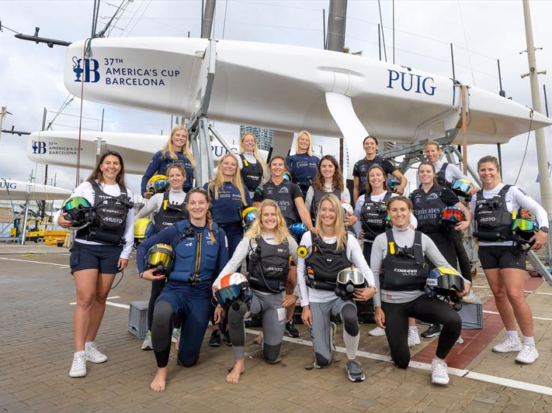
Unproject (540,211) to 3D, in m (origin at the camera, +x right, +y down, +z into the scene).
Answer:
(2.41, 0.04, 3.14)

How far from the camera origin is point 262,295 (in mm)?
3245

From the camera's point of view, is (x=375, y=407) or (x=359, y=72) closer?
(x=375, y=407)

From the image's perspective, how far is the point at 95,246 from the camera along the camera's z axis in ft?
10.1

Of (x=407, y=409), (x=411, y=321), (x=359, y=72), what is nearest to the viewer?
(x=407, y=409)

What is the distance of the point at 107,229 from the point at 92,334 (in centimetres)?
101

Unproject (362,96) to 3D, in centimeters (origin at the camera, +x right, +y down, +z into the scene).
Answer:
(208, -263, 840)

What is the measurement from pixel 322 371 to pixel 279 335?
0.48 metres

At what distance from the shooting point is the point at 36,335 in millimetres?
4178

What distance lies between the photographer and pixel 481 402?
2.38 m

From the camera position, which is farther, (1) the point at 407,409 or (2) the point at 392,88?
(2) the point at 392,88

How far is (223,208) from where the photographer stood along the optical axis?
389cm

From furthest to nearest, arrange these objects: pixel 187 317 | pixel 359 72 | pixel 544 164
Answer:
pixel 544 164
pixel 359 72
pixel 187 317

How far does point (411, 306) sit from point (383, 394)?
769mm

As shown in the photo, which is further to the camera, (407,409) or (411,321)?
(411,321)

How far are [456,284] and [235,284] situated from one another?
1.72 m

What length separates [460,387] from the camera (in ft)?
8.62

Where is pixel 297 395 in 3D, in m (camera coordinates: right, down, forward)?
(0.16, 1.36, 2.54)

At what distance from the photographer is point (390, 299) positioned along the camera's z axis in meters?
3.05

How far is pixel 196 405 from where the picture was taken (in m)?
2.40

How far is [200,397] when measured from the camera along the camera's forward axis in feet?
8.24

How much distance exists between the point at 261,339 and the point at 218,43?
19.5 ft

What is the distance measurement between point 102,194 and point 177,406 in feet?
6.15
